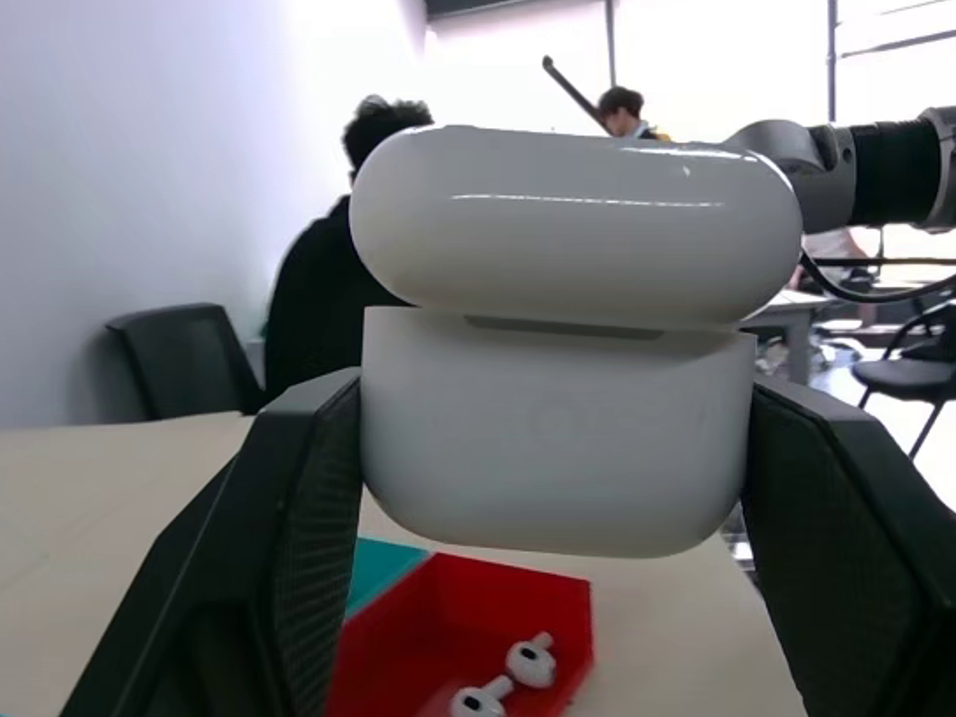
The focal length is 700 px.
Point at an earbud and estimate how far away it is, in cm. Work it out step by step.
Pixel: (478, 712)
Opposite edges: (451, 709), (502, 709)
Size in pixels = 502 - 451 = 51 px
True size ≈ 1.9 cm
Depth = focal length · true size / size in pixels = 700 · 1.9 / 51 = 26.1 cm
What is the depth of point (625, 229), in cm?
7.5
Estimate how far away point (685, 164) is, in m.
0.076
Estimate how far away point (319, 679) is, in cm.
7.3
